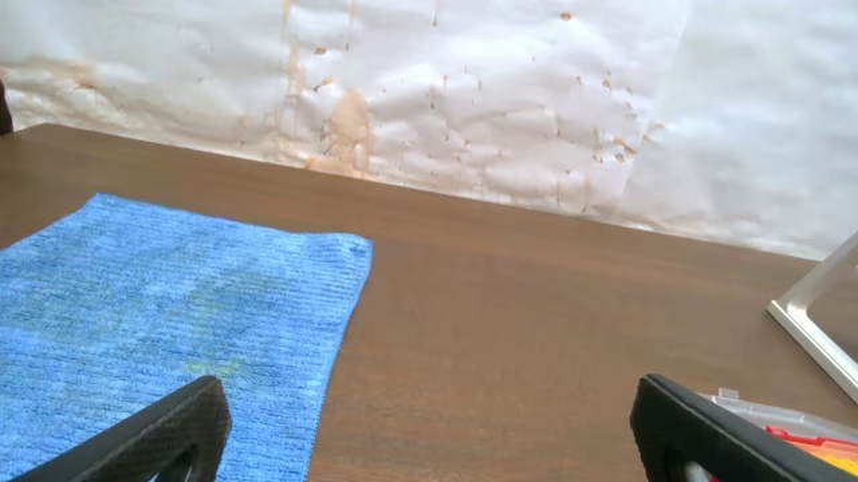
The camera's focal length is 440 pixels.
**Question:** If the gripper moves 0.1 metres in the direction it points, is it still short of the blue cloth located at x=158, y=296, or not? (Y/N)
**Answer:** Y

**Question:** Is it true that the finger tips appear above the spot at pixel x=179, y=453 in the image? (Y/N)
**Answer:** Y

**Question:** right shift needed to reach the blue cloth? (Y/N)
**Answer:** N

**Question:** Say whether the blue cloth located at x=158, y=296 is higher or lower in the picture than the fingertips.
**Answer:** higher

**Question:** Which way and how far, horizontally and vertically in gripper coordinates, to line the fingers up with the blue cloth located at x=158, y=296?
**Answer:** left by 0.223 metres, then down by 0.120 metres

